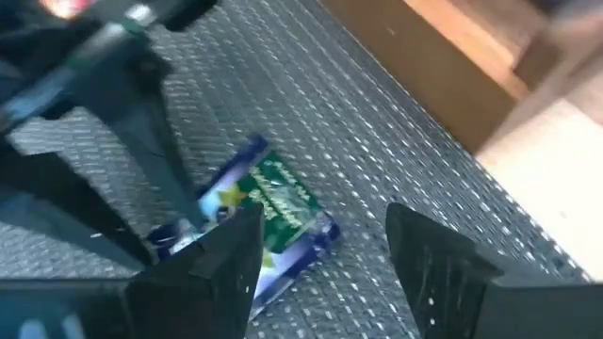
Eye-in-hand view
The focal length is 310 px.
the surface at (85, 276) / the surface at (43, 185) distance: 2.2 inches.
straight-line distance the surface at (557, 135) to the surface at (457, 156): 1.2 inches.
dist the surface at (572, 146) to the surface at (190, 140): 6.0 inches.
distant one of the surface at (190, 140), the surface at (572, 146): The surface at (190, 140).
